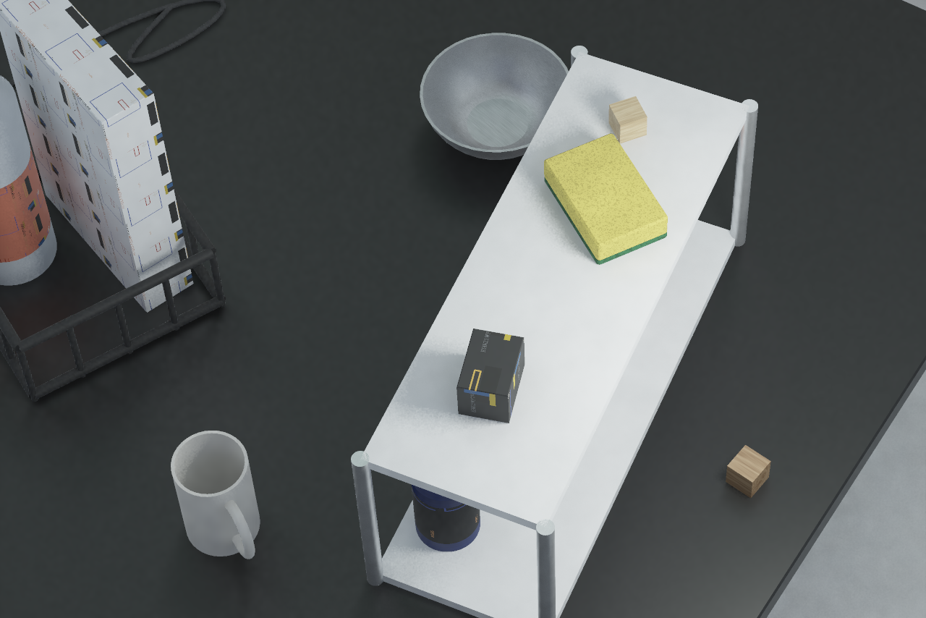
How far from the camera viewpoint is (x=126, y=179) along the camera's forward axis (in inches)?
94.40

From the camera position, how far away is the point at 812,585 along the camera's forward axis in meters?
3.261

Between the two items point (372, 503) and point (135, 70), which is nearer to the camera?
point (372, 503)

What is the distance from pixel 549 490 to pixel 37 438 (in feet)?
1.868

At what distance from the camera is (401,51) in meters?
2.748

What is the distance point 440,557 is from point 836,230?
1.785ft

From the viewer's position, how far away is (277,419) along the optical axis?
249.3 centimetres

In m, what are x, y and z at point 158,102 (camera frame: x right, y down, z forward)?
(-0.321, -0.217, 2.720)

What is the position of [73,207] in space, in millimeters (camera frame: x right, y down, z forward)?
(-389, -102, 2583)

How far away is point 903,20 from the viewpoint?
2.749m

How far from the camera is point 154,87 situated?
2731mm

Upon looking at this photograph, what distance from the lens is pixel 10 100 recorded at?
241.8cm

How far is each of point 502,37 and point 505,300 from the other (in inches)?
18.58

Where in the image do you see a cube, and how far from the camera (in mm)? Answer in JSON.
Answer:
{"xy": [748, 471], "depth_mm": 2408}

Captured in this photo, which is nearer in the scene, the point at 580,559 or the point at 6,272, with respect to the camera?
the point at 580,559

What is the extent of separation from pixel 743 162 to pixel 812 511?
13.38 inches

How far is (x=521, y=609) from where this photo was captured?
2.354 m

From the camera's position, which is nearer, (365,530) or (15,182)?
(365,530)
